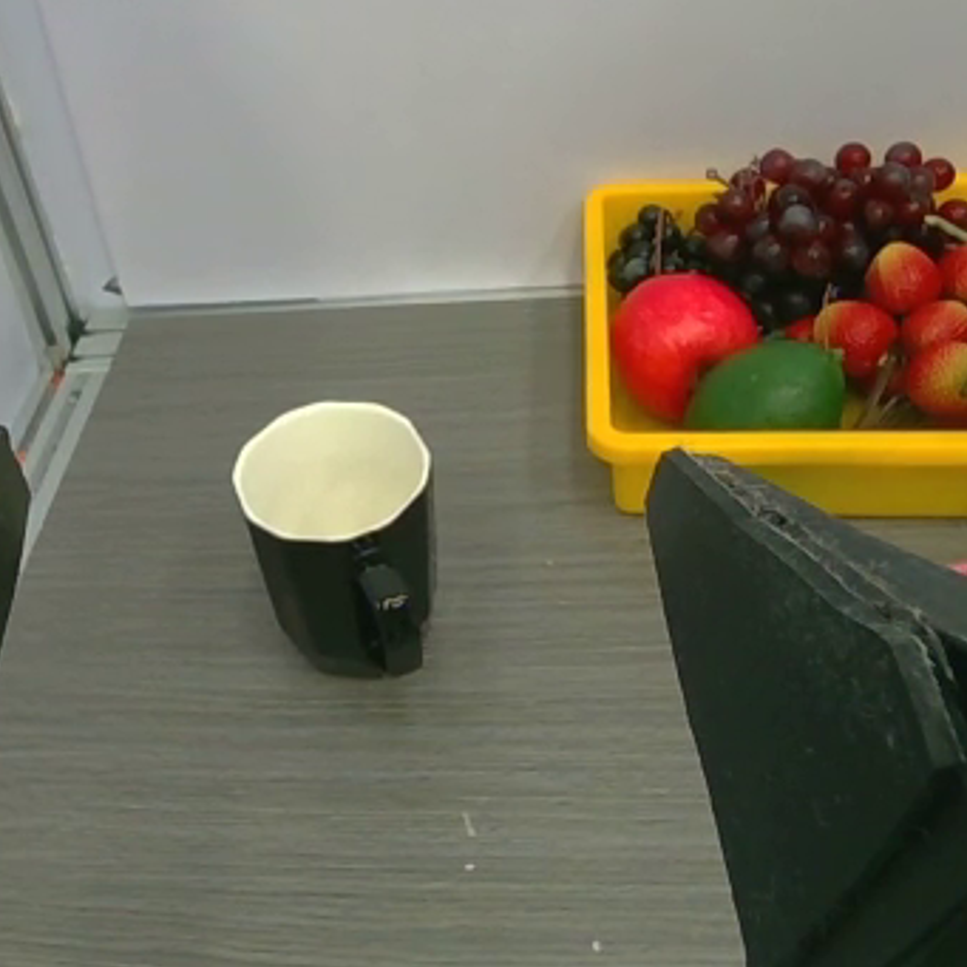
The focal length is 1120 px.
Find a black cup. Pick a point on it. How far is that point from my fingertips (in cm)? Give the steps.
Where the fingertips would meet: at (343, 480), depth ≈ 14.9 cm
Black cup: at (338, 486), depth ≈ 51.1 cm
Forward = object depth - fingertip depth = 51.1 - 14.9 = 36.2 cm
Right of the fingertips ≈ -1.0 cm
Down from the fingertips ≈ 4.7 cm
Straight-line distance = sqrt(forward^2 + right^2 + down^2) = sqrt(36.2^2 + (-1.0)^2 + 4.7^2) = 36.5 cm
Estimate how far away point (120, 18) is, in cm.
67.5
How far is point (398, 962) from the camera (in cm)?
41.0
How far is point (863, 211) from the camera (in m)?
0.614
